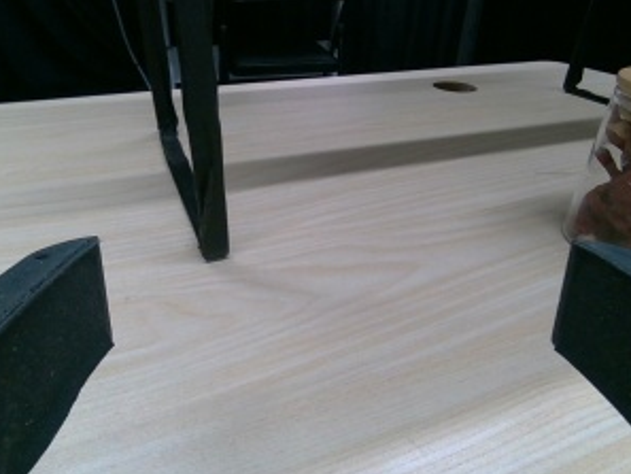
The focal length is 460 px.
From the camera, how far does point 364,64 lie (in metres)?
2.452

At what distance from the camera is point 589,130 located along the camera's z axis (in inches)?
16.60

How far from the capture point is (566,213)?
0.934 feet

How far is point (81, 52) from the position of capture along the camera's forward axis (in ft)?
6.259

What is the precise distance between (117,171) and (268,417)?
22.2 cm

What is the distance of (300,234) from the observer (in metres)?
0.250

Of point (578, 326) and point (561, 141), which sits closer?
point (578, 326)

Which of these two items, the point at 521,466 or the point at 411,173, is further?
the point at 411,173

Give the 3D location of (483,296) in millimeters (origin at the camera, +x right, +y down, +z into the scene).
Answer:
(75, 27, 213)

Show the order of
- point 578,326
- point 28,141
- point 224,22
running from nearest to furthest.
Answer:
point 578,326, point 28,141, point 224,22

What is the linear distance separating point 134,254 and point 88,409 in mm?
92

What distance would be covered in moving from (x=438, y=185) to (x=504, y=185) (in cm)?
4.5

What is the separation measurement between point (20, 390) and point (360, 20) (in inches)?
99.59

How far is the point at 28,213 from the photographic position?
0.254 m

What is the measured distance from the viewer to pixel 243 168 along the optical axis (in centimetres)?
31.8

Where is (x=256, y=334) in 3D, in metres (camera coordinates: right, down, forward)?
(-0.024, 0.039, 0.184)

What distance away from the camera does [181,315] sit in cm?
19.1

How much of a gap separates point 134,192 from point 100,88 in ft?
6.677

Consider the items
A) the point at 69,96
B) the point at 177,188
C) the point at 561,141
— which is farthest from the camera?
the point at 69,96

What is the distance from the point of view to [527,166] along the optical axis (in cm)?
34.3

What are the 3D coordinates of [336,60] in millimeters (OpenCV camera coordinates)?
(75, -642, 1675)

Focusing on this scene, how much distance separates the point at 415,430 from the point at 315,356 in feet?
0.146
